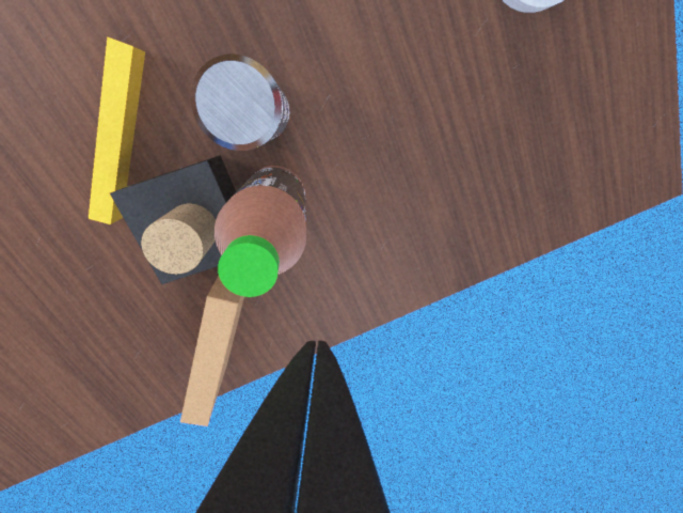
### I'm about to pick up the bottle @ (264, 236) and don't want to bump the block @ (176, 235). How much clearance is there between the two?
About 0.006 meters.

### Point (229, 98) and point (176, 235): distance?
About 0.112 meters.

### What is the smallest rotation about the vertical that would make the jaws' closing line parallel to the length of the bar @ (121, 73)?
About 71 degrees.

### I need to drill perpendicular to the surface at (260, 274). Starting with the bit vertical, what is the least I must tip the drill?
About 0 degrees.

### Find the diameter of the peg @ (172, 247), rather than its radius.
About 0.044 meters.

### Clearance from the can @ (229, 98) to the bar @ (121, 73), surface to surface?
About 0.079 meters.

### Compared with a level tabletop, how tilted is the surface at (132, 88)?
About 89 degrees.

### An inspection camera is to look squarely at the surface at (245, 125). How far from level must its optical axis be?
About 90 degrees.

